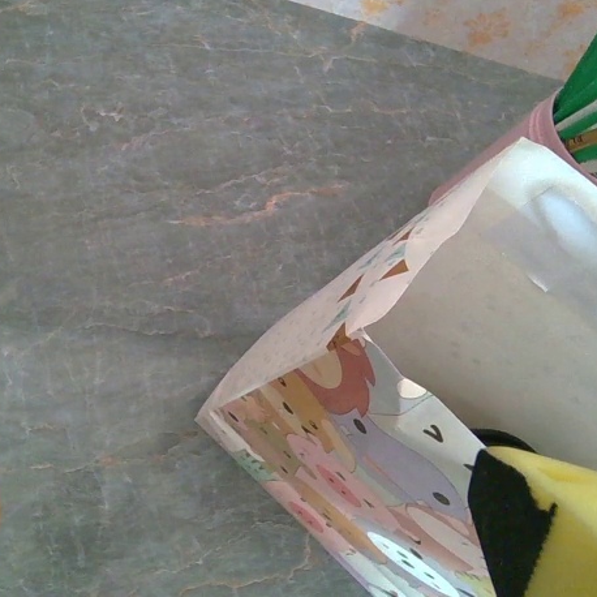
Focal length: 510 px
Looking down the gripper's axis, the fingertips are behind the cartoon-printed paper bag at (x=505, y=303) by 16.1 cm.
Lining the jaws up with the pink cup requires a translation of 23.8 cm to the right and 1.1 cm up.
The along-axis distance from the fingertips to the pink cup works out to 34.4 cm.
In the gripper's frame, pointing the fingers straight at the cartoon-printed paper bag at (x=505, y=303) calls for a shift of 13.8 cm to the right and 4.8 cm down.
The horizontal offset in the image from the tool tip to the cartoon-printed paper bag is 13.8 cm to the right.
